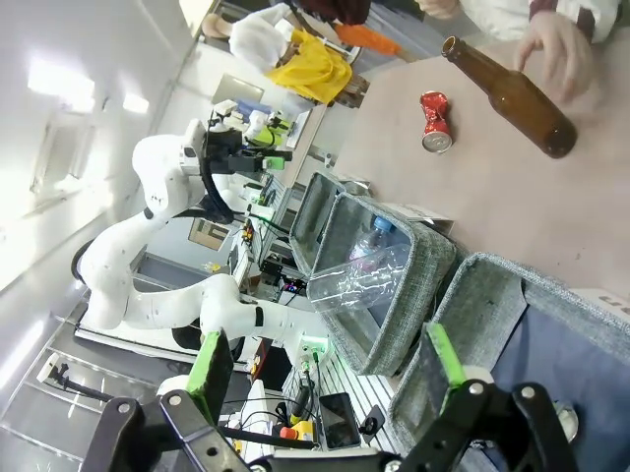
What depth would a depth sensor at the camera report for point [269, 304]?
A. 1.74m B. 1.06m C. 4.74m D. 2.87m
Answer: B
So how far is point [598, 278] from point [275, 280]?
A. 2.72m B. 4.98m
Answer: A
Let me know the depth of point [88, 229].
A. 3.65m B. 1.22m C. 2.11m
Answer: A
